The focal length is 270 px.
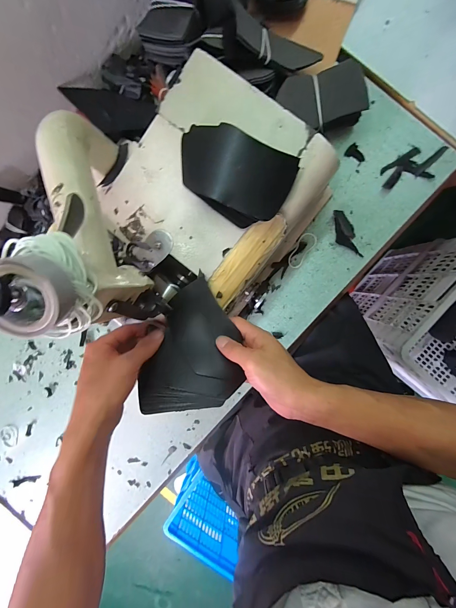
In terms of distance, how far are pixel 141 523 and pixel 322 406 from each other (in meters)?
1.63

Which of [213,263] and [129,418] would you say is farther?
[129,418]

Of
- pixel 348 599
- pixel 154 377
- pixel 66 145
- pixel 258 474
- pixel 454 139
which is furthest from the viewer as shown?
pixel 454 139

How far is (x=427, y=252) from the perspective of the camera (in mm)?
865

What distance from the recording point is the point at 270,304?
0.48 meters

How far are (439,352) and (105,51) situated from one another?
115.4 cm

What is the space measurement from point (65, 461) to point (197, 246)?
26.7 cm

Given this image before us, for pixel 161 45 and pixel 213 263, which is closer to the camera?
pixel 213 263

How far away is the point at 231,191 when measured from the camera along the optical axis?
0.31m

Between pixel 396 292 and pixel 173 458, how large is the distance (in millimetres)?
803

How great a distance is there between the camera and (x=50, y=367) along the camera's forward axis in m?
0.54

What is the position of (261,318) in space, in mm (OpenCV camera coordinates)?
(60, 27, 487)

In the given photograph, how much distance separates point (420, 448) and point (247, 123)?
0.41 metres

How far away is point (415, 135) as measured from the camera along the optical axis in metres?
0.43

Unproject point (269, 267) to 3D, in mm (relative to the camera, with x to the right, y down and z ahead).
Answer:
(72, -63, 465)

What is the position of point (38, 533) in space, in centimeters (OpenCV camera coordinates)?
(-17.7, 21.4, 25.0)

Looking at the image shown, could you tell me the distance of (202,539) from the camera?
1.01 metres

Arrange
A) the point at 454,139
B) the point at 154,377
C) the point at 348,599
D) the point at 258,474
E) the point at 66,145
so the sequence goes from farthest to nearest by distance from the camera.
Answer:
the point at 454,139, the point at 258,474, the point at 154,377, the point at 66,145, the point at 348,599

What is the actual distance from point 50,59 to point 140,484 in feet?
2.36

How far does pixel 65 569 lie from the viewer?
24.1 cm

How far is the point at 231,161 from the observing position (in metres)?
0.30

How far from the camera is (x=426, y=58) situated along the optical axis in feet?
1.36

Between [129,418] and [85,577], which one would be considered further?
[129,418]
